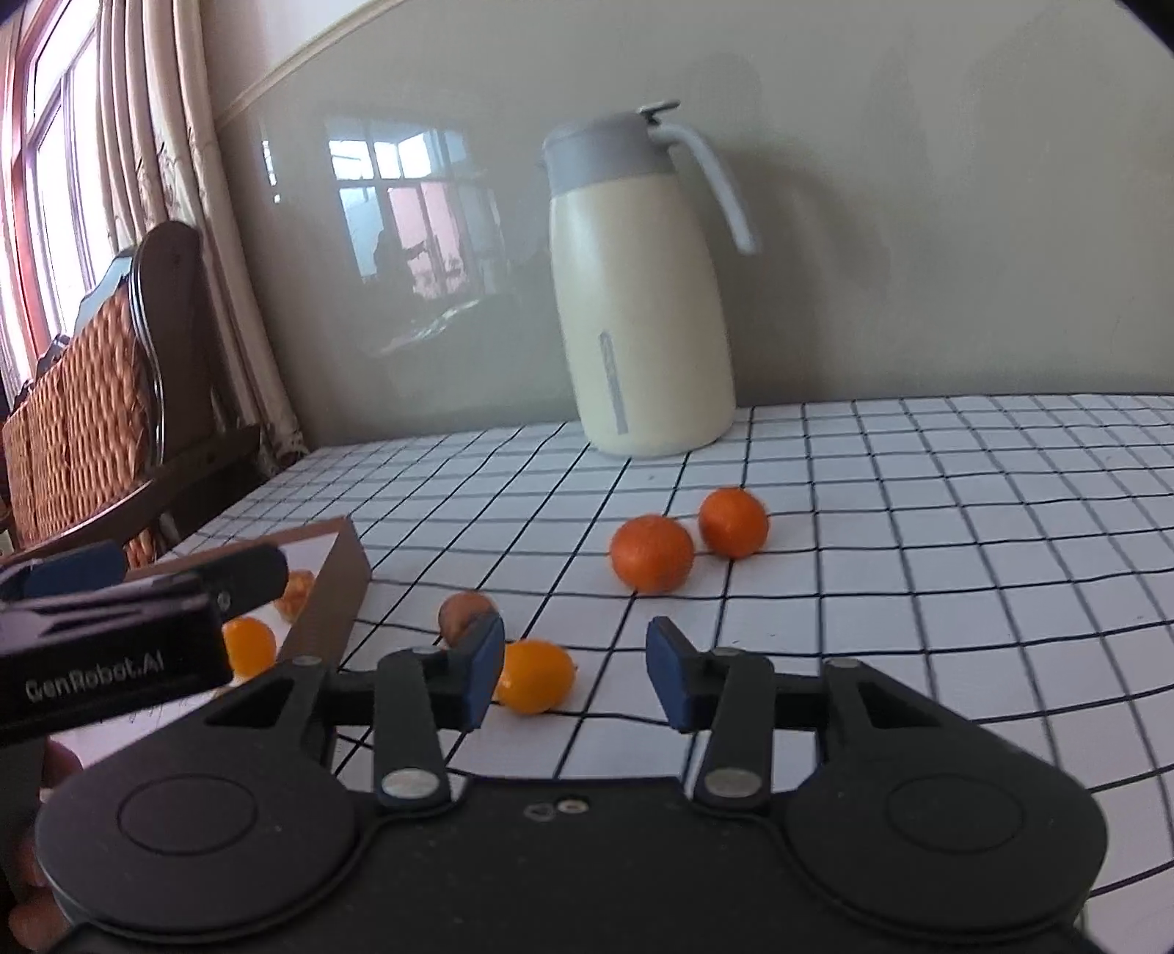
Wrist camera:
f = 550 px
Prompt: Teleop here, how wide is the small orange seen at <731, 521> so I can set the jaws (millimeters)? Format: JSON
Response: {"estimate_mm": 36}

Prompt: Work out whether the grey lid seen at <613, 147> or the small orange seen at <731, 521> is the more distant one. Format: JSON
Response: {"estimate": "grey lid"}

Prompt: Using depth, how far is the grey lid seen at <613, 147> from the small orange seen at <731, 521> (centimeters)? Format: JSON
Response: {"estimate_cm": 27.6}

